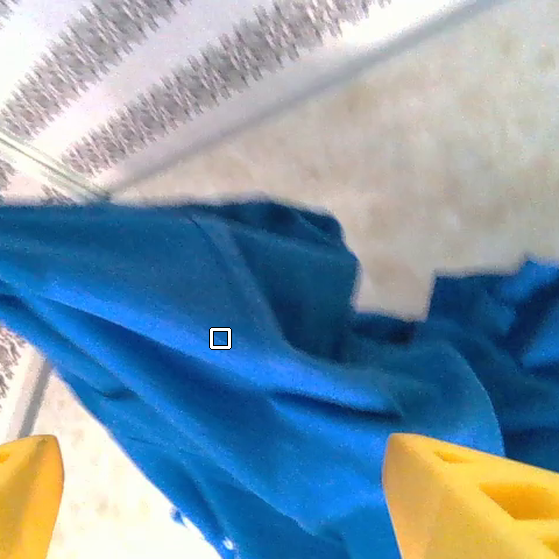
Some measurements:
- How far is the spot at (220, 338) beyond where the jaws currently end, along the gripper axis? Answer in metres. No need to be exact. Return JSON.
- {"value_m": 0.04}
